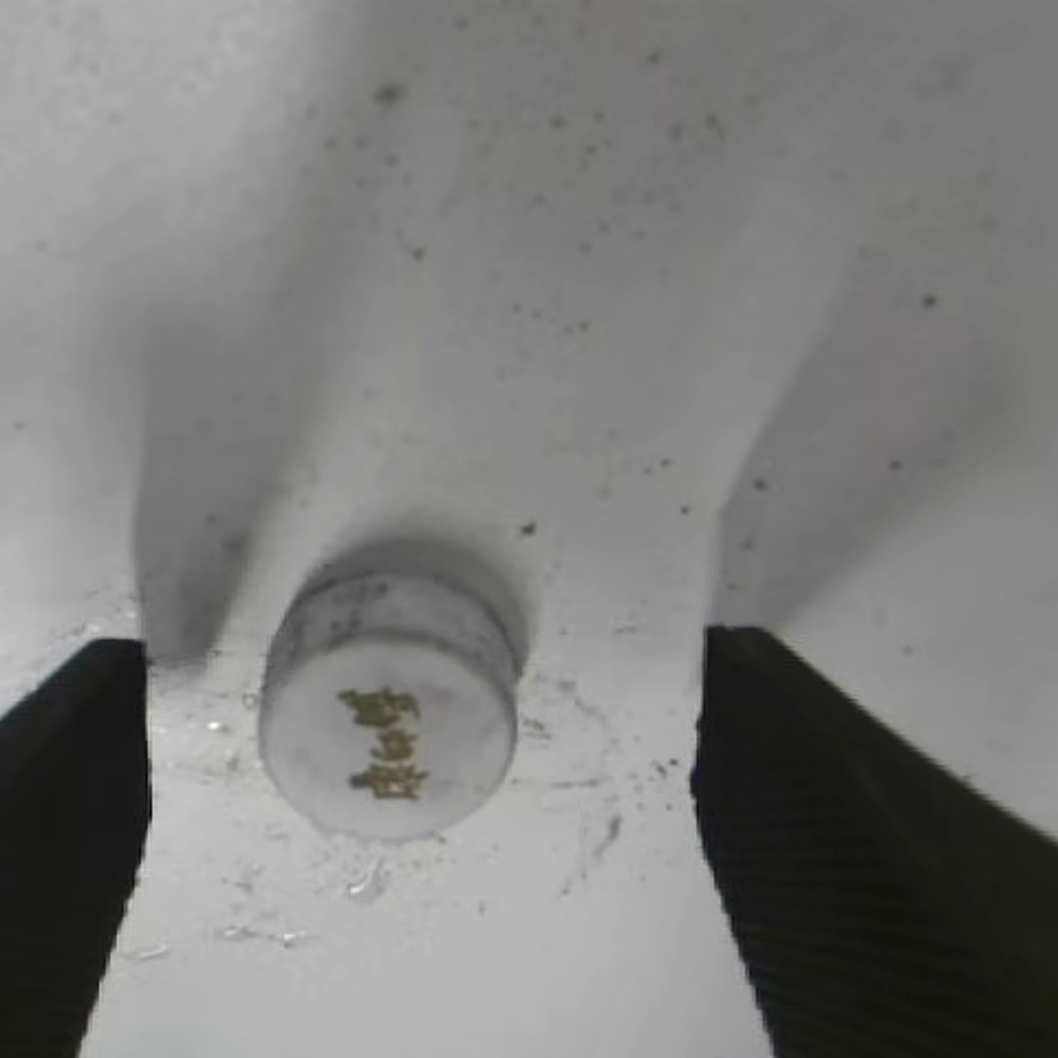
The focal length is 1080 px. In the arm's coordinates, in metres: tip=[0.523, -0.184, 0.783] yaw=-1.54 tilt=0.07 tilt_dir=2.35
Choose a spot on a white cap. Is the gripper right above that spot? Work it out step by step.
White cap: at (389, 732)
Going straight down, the gripper lands at: (429, 715)
Error right in the image ≈ -0.004 m
Error up in the image ≈ 0.001 m
Image right, in the arm's axes = (cos(yaw), sin(yaw)) = (cos(-1.54), sin(-1.54)) = (0.031, -1.000)
Image up, in the arm's axes = (-sin(yaw), cos(yaw)) = (1.000, 0.031)
Move = error right × image right + error up × image up = -0.004 × (0.031, -1.000) + 0.001 × (1.000, 0.031) = (0.001, 0.004) m
Target = tip + move = (0.523, -0.184) + (0.001, 0.004) = (0.524, -0.180) m
Length of the move = √(0.001² + 0.004²) = 0.004 m
Lined up (within 0.02 m)? 0.004 < 0.02, so yes
